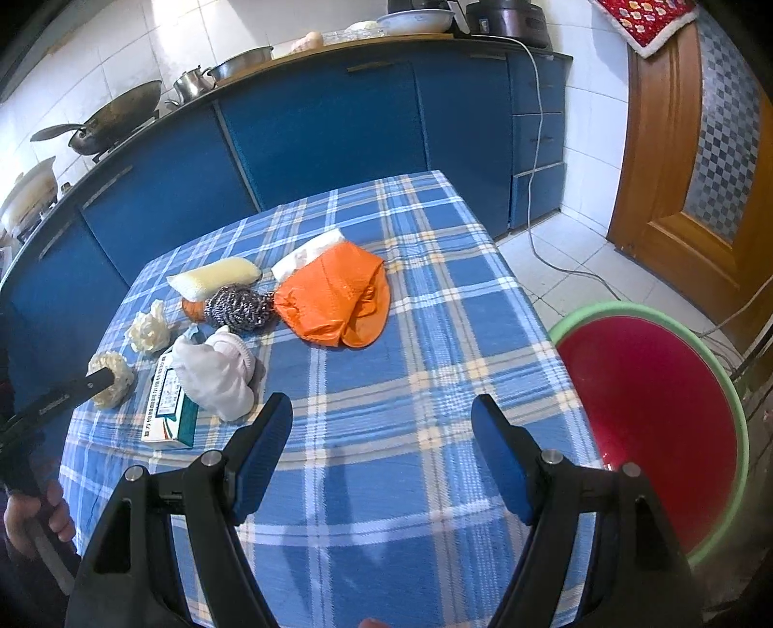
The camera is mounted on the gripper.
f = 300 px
<question>If I drew a straight line from the orange plastic bag @ (334,299) to the blue cloth @ (382,515), how long would it be? Tell me briefly.</question>
<answer>approx 14.6 cm</answer>
